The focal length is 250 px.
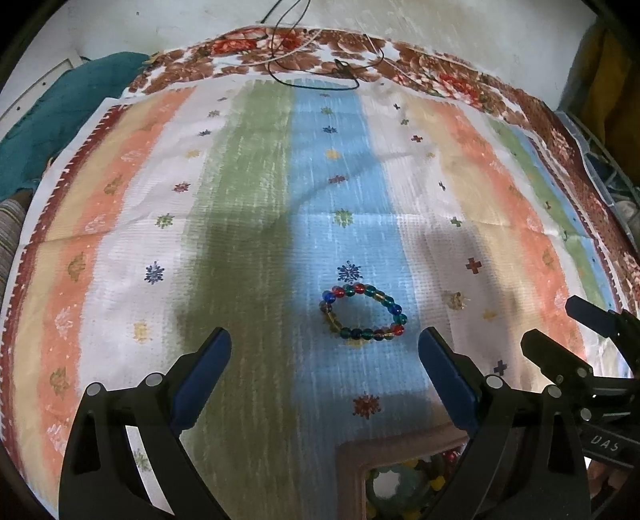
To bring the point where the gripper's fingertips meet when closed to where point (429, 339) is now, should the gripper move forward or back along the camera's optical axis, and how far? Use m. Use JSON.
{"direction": "back", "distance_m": 0.030}

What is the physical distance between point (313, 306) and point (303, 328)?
2.0 cm

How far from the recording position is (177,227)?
218 mm

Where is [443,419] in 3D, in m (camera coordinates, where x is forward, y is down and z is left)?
(0.162, 0.133, -0.102)

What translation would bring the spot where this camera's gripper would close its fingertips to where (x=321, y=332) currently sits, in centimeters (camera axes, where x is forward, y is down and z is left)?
(6.1, 2.0, 0.2)

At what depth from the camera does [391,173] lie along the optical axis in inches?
11.18

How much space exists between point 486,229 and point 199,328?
13.18 inches

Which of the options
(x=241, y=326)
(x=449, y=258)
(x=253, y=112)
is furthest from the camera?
(x=253, y=112)

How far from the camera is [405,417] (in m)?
0.16

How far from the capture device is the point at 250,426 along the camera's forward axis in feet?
0.47

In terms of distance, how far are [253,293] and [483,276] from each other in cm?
23.7

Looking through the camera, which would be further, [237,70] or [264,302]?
[237,70]

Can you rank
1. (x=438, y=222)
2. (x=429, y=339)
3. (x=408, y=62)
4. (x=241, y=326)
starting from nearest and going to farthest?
(x=429, y=339)
(x=241, y=326)
(x=438, y=222)
(x=408, y=62)

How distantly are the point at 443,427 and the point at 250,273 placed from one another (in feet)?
0.71

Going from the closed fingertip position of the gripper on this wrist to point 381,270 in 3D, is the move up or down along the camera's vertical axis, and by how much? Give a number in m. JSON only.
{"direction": "up", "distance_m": 0.029}

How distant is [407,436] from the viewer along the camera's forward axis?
0.15m

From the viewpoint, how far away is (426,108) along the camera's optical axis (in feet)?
1.38

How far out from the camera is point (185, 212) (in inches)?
9.00

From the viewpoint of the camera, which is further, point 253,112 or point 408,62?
point 408,62

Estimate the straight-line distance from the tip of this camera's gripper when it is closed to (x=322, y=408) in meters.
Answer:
0.08

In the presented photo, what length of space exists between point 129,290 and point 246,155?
211mm

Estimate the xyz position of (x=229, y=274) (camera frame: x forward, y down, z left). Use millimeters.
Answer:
(205, 9, 84)

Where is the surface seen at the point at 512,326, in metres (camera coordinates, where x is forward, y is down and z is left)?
(0.205, 0.069, -0.206)

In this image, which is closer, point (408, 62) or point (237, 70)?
point (237, 70)

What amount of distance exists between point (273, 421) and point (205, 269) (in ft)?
0.46

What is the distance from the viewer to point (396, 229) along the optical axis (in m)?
0.25

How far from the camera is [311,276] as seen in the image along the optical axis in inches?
8.41
